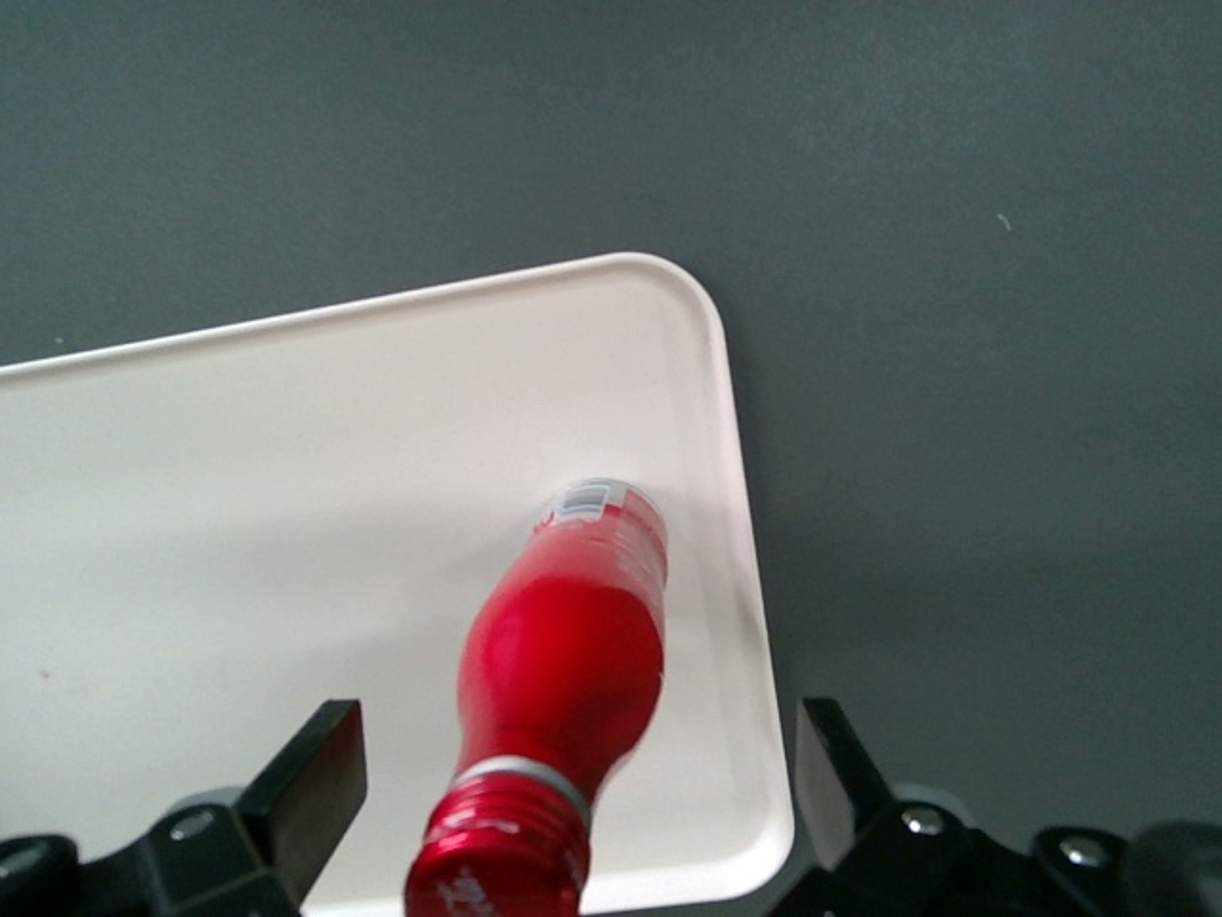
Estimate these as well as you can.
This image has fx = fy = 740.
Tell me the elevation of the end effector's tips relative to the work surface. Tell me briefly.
The fingertips are 13.6cm off the work surface.

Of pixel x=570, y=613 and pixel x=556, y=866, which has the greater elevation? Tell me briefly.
Of pixel x=570, y=613 and pixel x=556, y=866, pixel x=556, y=866 is higher.

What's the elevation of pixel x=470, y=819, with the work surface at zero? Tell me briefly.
Relative to the work surface, the height of pixel x=470, y=819 is 18.1cm.

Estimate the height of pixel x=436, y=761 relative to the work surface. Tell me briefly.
Pixel x=436, y=761 is 0.0cm above the work surface.

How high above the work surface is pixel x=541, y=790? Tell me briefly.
Relative to the work surface, the height of pixel x=541, y=790 is 17.4cm.

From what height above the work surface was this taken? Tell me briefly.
The lens's height over the work surface is 27.9cm.

